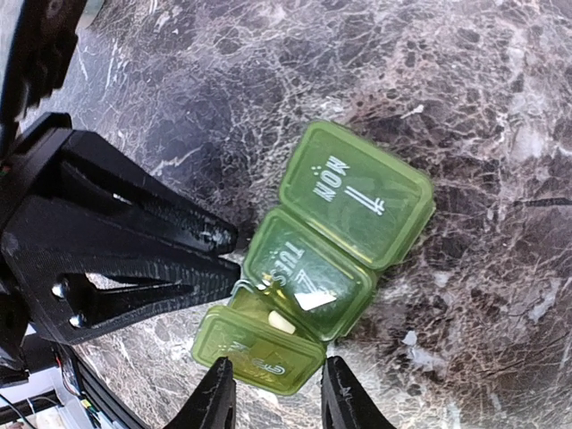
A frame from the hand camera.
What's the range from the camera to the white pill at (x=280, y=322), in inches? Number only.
3.6
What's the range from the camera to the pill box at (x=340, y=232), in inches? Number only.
3.2
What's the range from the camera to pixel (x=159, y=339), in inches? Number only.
7.2
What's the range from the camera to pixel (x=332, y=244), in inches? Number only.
3.3
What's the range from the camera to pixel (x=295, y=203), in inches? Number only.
3.5
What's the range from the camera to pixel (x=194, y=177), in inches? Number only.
5.8
